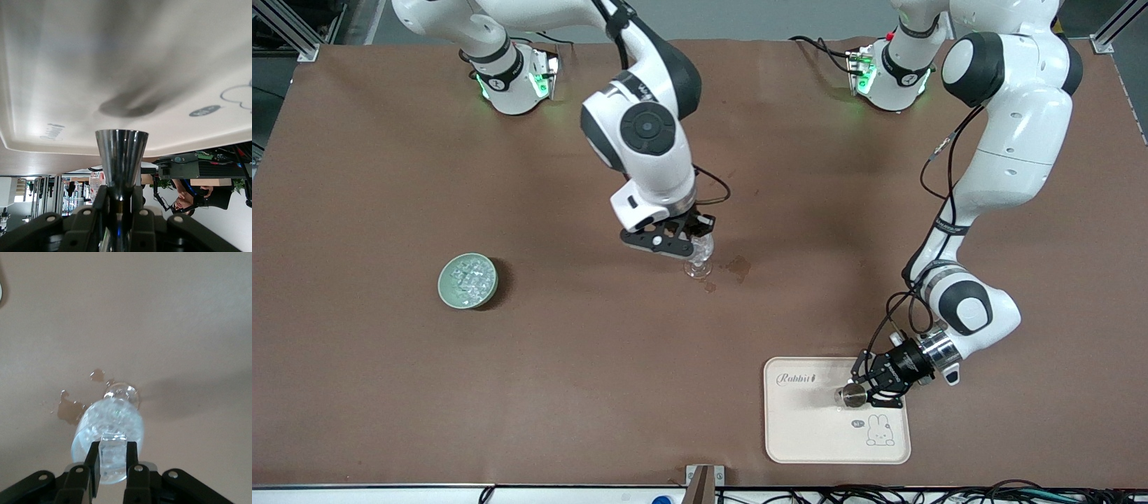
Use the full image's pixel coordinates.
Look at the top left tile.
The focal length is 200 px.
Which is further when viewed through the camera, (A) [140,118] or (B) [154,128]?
(B) [154,128]

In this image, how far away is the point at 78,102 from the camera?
0.460 ft

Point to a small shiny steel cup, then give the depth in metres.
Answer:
(120, 152), 0.131 metres

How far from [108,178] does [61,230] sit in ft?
0.14

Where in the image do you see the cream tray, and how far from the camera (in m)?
(120,53), 0.087 m

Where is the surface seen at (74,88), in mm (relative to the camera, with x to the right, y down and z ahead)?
(-30, -22, 120)

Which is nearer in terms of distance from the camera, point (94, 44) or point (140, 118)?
point (94, 44)

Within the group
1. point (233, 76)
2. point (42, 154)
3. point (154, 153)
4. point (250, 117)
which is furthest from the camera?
point (42, 154)

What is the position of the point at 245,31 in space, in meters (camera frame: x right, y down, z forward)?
(0.044, -0.035, 0.073)

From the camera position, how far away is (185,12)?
0.07m

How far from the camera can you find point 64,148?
12.24 inches

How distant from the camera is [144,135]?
136mm

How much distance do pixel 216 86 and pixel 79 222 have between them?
108 mm

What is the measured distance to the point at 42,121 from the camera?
0.599 ft

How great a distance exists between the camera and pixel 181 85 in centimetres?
11.6

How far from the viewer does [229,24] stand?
2.77 inches

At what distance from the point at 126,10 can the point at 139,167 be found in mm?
101

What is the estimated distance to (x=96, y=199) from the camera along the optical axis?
0.449 ft
